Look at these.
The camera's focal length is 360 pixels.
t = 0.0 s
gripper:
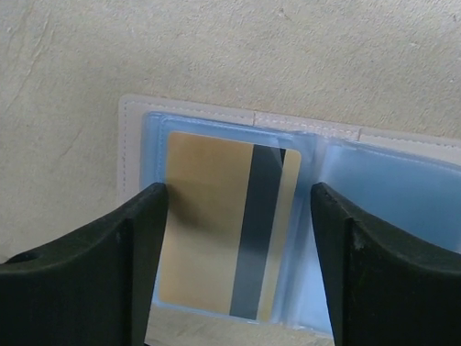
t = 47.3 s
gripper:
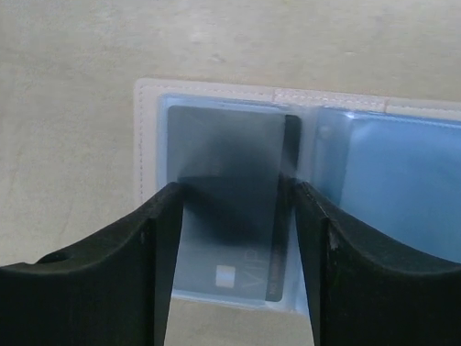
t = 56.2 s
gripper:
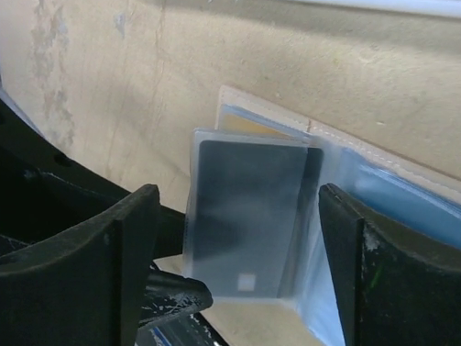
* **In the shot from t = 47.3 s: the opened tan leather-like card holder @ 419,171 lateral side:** right
